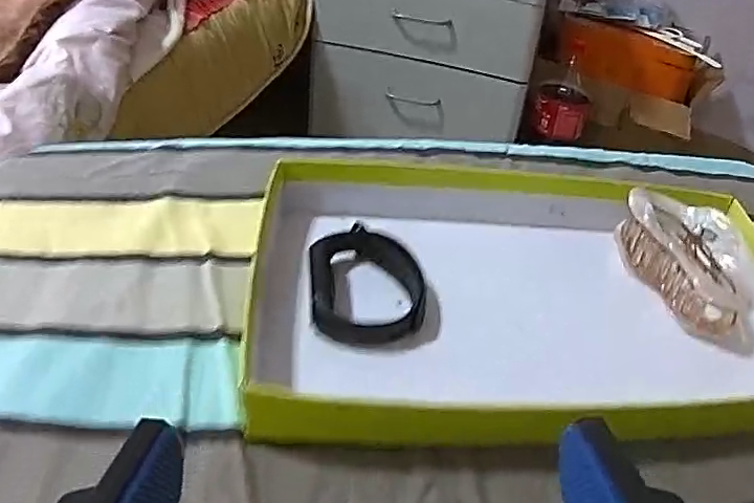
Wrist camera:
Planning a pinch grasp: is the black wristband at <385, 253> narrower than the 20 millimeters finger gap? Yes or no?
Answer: No.
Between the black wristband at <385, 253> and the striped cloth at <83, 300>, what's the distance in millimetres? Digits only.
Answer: 150
